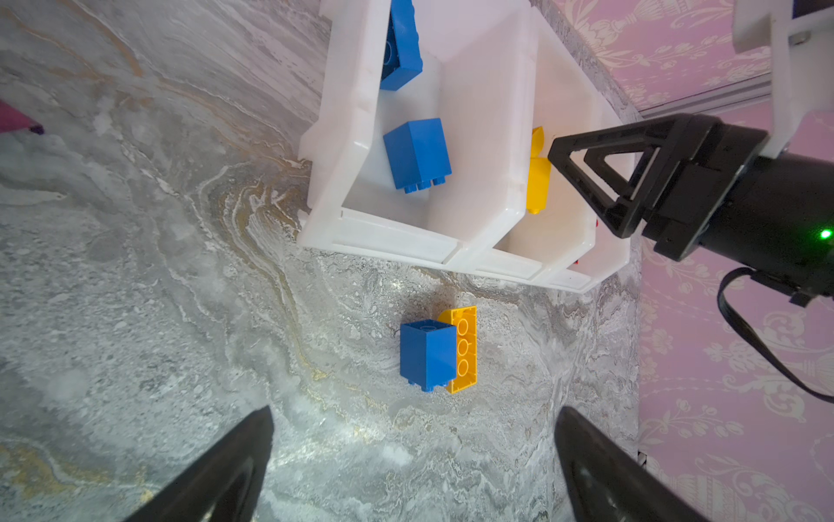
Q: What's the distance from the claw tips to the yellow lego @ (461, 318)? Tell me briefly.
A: Distance from the fingertips to the yellow lego @ (461, 318): 159 mm.
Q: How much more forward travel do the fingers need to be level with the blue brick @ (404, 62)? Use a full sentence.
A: The along-axis distance from the fingertips to the blue brick @ (404, 62) works out to 164 mm.
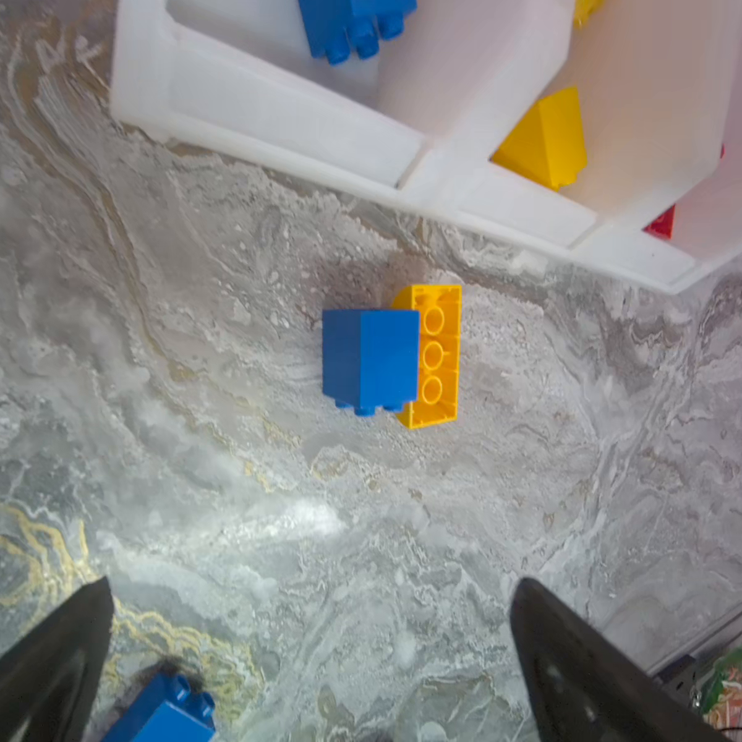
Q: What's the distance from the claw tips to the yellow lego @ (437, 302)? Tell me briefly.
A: Distance from the fingertips to the yellow lego @ (437, 302): 151 mm.
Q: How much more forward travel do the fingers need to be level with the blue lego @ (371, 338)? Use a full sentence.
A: The along-axis distance from the fingertips to the blue lego @ (371, 338) works out to 97 mm.
